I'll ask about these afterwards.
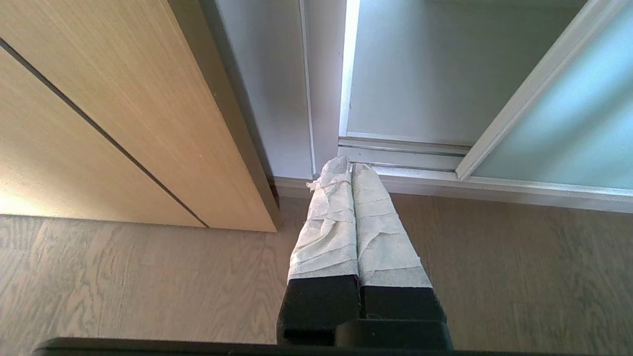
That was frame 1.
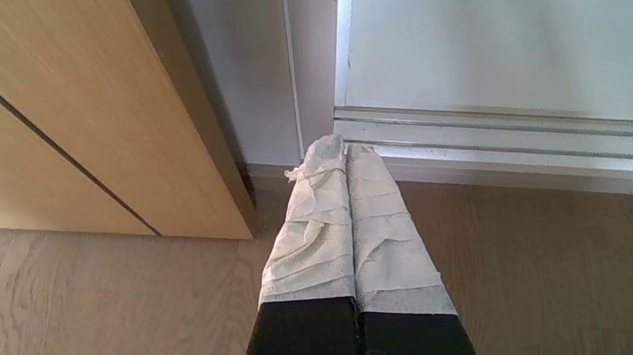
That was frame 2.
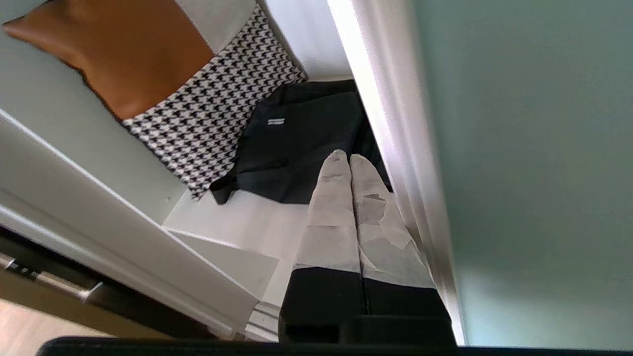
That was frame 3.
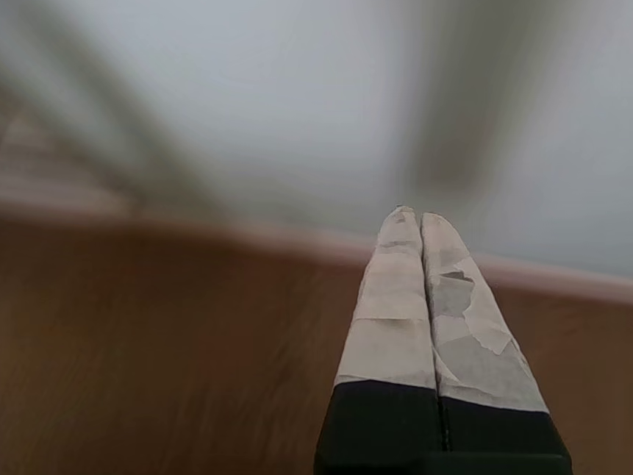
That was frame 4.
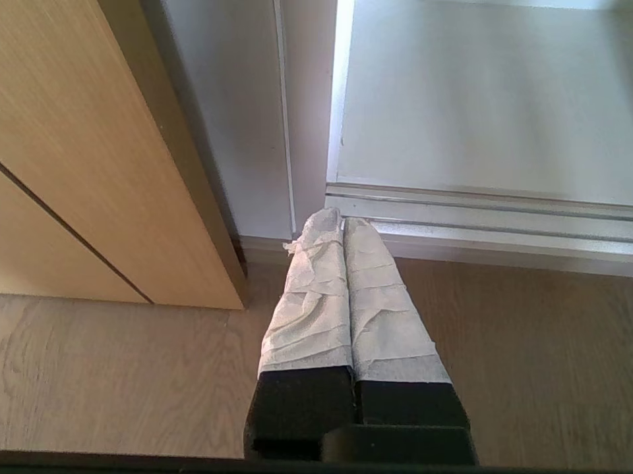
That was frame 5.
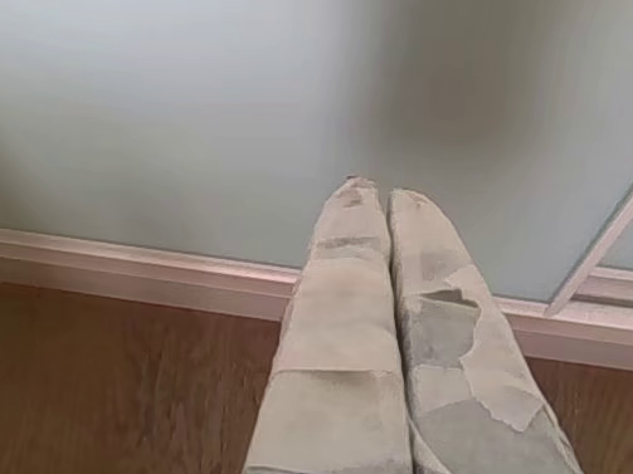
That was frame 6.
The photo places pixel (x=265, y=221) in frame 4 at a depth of 77.8cm.
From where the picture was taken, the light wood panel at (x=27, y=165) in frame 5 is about 36.0cm away.
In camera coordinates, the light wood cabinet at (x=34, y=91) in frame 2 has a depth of 35.4cm.
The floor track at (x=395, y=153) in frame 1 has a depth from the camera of 76.9cm.
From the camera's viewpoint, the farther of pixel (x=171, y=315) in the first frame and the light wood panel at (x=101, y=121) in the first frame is pixel (x=171, y=315) in the first frame.
